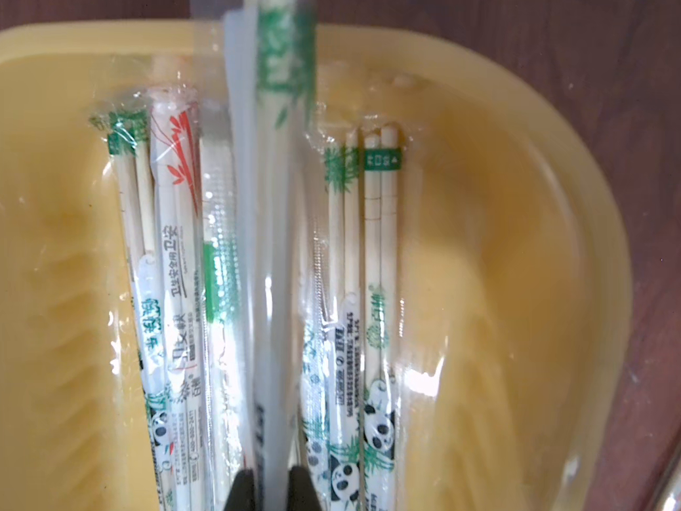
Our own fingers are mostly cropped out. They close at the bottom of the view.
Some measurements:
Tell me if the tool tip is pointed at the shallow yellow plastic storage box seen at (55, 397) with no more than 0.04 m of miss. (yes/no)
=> No.
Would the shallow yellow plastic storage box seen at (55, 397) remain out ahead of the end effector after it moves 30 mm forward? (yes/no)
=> Yes.
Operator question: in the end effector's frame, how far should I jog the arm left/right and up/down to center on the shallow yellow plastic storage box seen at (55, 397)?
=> Left by 0.086 m; down by 0.033 m.
